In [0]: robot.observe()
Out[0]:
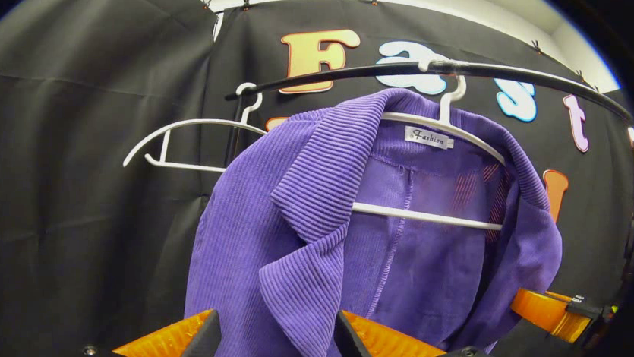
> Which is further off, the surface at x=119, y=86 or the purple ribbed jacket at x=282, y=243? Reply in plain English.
The surface at x=119, y=86, I'd say.
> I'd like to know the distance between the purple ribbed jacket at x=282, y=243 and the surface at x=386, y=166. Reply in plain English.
Estimated: 0.121 m.
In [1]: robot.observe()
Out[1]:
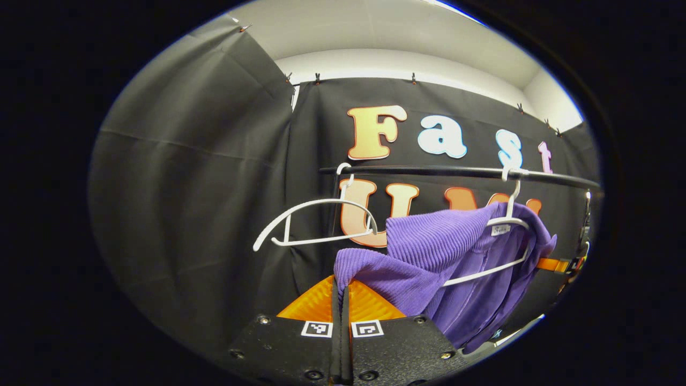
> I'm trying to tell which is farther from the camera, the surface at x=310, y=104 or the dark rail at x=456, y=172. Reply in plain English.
The surface at x=310, y=104 is further.
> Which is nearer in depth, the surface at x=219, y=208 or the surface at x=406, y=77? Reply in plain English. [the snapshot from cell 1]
The surface at x=219, y=208 is closer.
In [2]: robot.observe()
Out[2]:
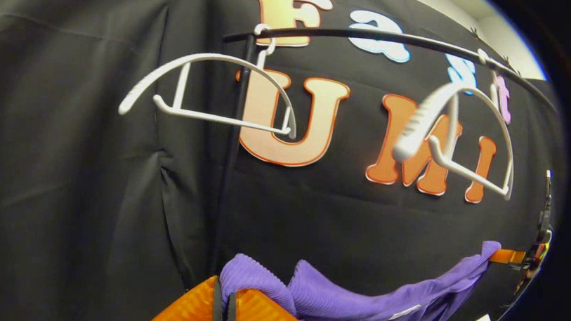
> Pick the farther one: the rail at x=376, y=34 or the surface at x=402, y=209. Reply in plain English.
The farther one is the surface at x=402, y=209.
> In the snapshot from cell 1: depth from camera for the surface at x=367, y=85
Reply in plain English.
Roughly 0.726 m from the viewpoint.
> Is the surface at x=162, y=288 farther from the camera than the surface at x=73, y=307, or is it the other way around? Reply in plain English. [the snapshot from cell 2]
The surface at x=162, y=288 is farther.
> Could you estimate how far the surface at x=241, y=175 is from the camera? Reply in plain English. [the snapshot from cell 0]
I'd say 0.176 m.
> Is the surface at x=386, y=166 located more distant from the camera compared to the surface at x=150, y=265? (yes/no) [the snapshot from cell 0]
no
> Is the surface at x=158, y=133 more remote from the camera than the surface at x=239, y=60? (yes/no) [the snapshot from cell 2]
yes
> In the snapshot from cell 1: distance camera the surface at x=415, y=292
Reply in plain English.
Somewhere near 0.131 m.
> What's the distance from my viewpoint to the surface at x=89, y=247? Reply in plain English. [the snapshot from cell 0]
Roughly 0.373 m from the viewpoint.
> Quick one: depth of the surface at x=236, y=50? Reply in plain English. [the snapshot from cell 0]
0.791 m or so.
